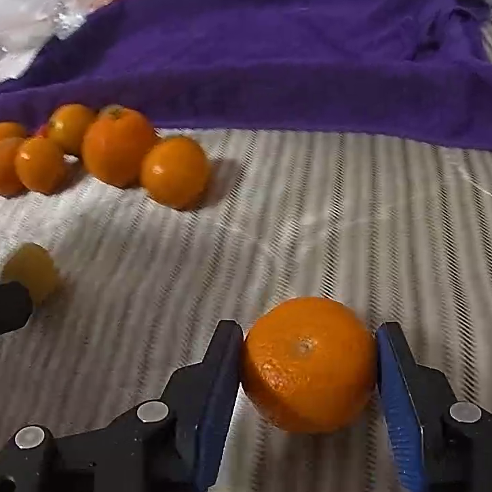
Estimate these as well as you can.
the orange - width (centimeters)	3.4
camera depth of the orange (centimeters)	9.8
